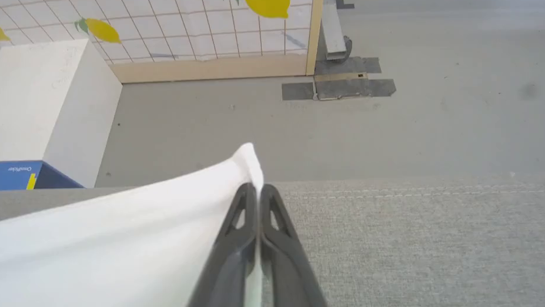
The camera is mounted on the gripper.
How far is pixel 6,66 from where the picture was taken in cm?
Answer: 56.3 centimetres
Find the real distance, not the image one, between pixel 390,79 and pixel 517,24. Give it in cm.
Answer: 38.7 centimetres
Is pixel 472,221 further away from the camera than pixel 292,156? Answer yes or no.
Answer: no
What's the distance between pixel 6,66 and pixel 292,156 in cm?
Answer: 64.1 centimetres
If I'm looking through this camera, how far away is pixel 390,79 in cm?
Answer: 68.1 centimetres
